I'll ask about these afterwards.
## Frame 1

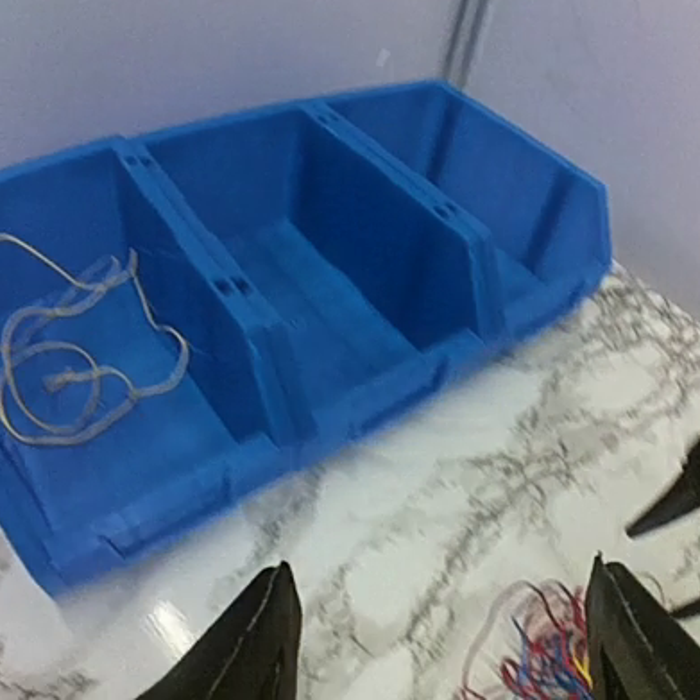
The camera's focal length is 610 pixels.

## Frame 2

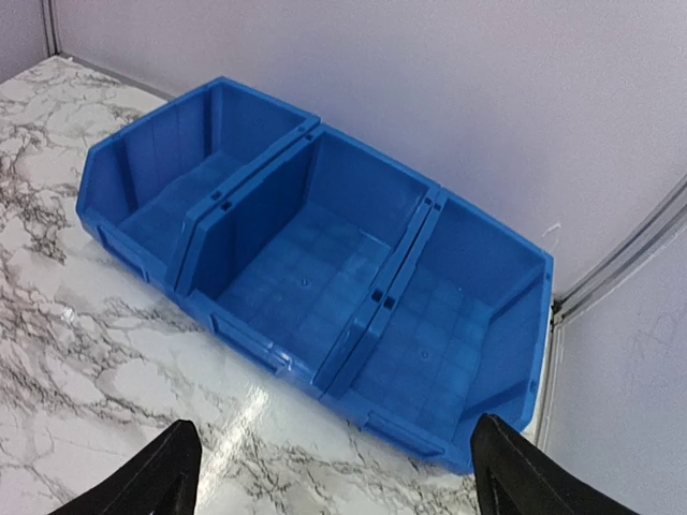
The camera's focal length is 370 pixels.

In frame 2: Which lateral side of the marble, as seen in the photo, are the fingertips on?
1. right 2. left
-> 1
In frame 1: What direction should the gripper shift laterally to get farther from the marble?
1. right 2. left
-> 2
